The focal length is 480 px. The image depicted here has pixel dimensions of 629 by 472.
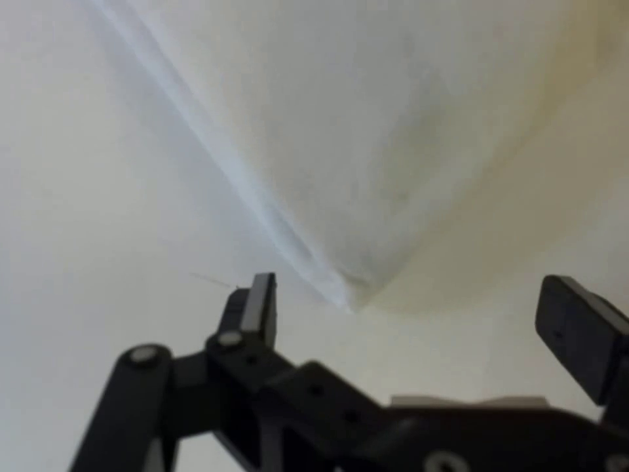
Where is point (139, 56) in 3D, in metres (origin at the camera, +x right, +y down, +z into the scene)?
(-0.071, -0.073, 0.196)

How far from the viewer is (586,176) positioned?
0.251m

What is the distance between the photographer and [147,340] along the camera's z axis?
232mm

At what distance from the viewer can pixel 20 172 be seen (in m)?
0.200

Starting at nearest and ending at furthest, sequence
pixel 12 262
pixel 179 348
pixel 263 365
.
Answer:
pixel 263 365 < pixel 12 262 < pixel 179 348

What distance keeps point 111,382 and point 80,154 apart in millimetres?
134

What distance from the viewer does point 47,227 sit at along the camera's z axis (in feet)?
0.684

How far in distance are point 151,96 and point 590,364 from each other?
18.5cm

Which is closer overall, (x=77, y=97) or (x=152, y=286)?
(x=77, y=97)

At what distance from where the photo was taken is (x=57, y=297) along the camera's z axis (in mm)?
218

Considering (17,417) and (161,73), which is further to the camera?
(17,417)

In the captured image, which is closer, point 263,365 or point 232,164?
point 263,365

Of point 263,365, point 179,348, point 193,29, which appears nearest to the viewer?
point 263,365

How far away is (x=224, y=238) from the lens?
8.84 inches

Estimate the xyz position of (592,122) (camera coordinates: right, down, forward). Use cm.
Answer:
(14.1, -5.7, 24.3)

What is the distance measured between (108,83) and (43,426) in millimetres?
166

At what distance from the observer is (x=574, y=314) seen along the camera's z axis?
141 mm

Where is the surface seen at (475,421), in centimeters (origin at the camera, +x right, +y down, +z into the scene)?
(3.1, 3.6, 9.2)

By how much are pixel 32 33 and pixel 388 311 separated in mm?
200

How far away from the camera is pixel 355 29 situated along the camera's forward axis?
203 millimetres

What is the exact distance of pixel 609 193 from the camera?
10.08 inches

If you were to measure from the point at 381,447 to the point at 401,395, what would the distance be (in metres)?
0.201

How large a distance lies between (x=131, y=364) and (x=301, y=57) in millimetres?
146
